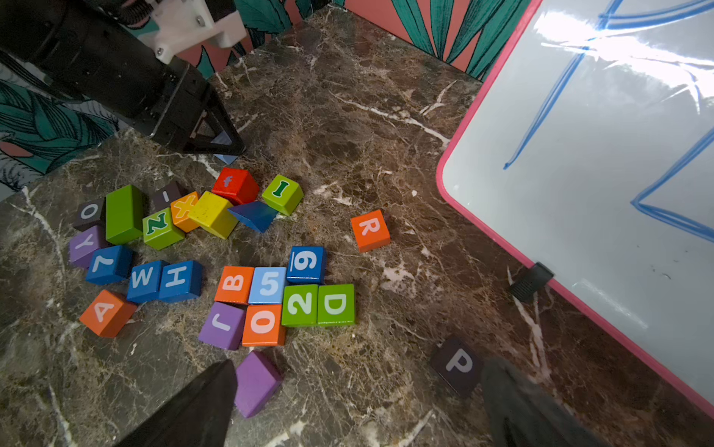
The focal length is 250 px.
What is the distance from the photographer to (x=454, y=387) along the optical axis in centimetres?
17.3

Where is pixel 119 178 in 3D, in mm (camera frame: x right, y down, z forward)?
(-295, -51, 313)

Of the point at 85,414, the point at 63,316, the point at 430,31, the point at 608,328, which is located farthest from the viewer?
the point at 430,31

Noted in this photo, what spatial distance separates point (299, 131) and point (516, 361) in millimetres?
308

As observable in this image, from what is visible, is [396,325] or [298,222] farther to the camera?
[298,222]

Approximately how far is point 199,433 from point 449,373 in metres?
0.157

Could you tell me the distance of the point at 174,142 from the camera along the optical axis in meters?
0.217

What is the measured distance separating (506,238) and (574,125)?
8.1 centimetres

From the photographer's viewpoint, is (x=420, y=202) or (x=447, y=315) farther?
(x=420, y=202)

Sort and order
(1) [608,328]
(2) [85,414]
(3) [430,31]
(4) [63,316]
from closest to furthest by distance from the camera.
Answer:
(1) [608,328]
(2) [85,414]
(4) [63,316]
(3) [430,31]

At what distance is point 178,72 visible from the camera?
21.2 centimetres

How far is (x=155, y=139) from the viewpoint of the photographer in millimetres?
206

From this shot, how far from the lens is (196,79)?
215 millimetres

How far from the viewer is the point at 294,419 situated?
18.6 centimetres

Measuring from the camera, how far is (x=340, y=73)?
36.4cm

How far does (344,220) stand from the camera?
0.257 metres

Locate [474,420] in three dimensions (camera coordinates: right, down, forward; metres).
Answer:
(0.082, 0.129, 0.176)

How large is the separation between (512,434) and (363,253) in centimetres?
17.0

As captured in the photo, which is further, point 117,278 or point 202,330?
point 117,278

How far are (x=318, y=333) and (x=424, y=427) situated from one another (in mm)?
99

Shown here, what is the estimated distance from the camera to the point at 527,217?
190 mm

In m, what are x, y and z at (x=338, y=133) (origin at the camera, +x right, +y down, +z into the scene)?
(-0.023, -0.101, 0.312)

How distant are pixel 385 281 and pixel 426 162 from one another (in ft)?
0.434
